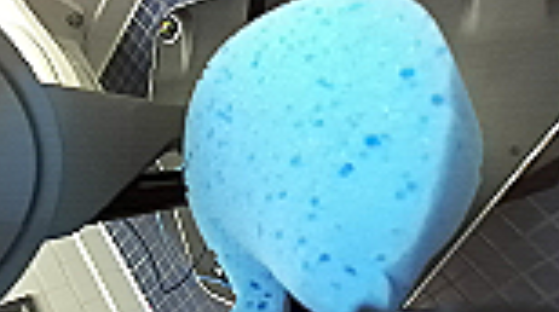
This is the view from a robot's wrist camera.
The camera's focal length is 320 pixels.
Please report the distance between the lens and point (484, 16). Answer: 38.0 centimetres
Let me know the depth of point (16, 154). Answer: 10.9 centimetres
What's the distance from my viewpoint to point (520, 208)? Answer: 57.5 centimetres
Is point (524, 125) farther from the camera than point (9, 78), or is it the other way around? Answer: point (524, 125)
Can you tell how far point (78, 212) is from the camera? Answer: 15.7 centimetres
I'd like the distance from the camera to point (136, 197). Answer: 20.3 centimetres
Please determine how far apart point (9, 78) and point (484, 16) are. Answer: 45.3 centimetres
